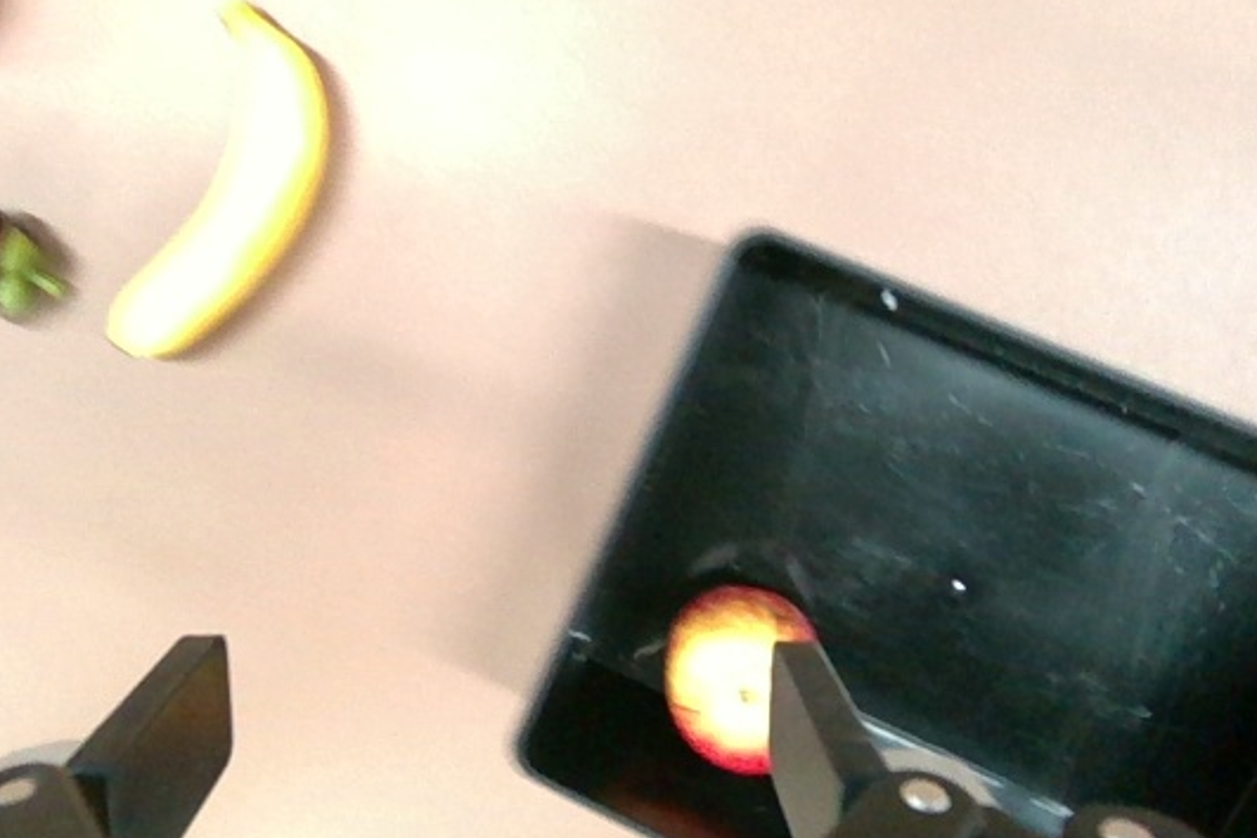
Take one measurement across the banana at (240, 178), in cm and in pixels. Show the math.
Actual span ≈ 17.1 cm
Opposite edges: (174, 354), (293, 42)
Span in pixels = √((293 - 174)² + (354 - 42)²) = 334 px
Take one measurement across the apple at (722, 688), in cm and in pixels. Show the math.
Actual span ≈ 7.7 cm
Opposite edges: (700, 753), (758, 588)
Span in pixels = √((758 - 700)² + (753 - 588)²) = 175 px
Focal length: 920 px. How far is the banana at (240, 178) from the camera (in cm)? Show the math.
Distance = focal length × actual span / span in pixels = 920 × 17.1 / 334 = 47.1 cm
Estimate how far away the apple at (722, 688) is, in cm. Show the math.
Distance = focal length × actual span / span in pixels = 920 × 7.7 / 175 = 40.5 cm
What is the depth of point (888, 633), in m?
0.436
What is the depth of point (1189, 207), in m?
0.391
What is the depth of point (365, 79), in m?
0.463
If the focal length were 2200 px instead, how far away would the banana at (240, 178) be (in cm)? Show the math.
Distance = focal length × actual span / span in pixels = 2200 × 17.1 / 334 = 112.6 cm
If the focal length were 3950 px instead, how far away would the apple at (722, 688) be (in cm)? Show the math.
Distance = focal length × actual span / span in pixels = 3950 × 7.7 / 175 = 173.8 cm
